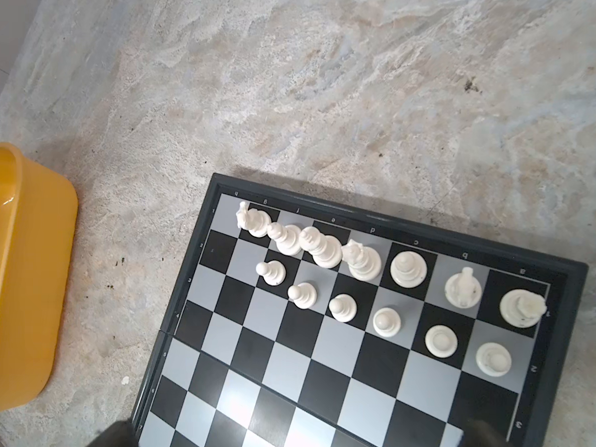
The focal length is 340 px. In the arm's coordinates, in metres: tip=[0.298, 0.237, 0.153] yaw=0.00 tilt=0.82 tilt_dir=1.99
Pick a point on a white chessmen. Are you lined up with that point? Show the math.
White chessmen: pixel (461, 289)
Where the gripper would land, going straight down: (371, 390)
Offset right in the picture ≈ 0.054 m
Offset up in the picture ≈ 0.051 m
Picture right, in the arm's axes = (cos(yaw), sin(yaw)) = (cos(0.00), sin(0.00)) = (1.000, 0.000)
Picture up, in the arm's axes = (-sin(yaw), cos(yaw)) = (0.000, 1.000)
Move = offset right × picture right + offset up × picture up = 0.054 × (1.000, 0.000) + 0.051 × (0.000, 1.000) = (0.054, 0.051) m
New position = tip + move = (0.298, 0.237) + (0.054, 0.051) = (0.352, 0.288) m
Distance to move = √(0.054² + 0.051²) = 0.074 m
Lined up (within 0.02 m)? 0.074 ≥ 0.02, so no
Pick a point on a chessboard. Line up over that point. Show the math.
Chessboard: pixel (301, 416)
Where the gripper would land, going straight down: (371, 390)
Offset right in the picture ≈ -0.045 m
Offset up in the picture ≈ -0.016 m
Picture right, in the arm's axes = (cos(yaw), sin(yaw)) = (cos(0.00), sin(0.00)) = (1.000, 0.000)
Picture up, in the arm's axes = (-sin(yaw), cos(yaw)) = (0.000, 1.000)
Move = offset right × picture right + offset up × picture up = -0.045 × (1.000, 0.000) + (-0.016) × (0.000, 1.000) = (-0.045, -0.016) m
New position = tip + move = (0.298, 0.237) + (-0.045, -0.016) = (0.253, 0.221) m
Distance to move = √((-0.045)² + (-0.016)²) = 0.048 m
Lined up before moving (within 0.02 m)? 0.048 ≥ 0.02, so no
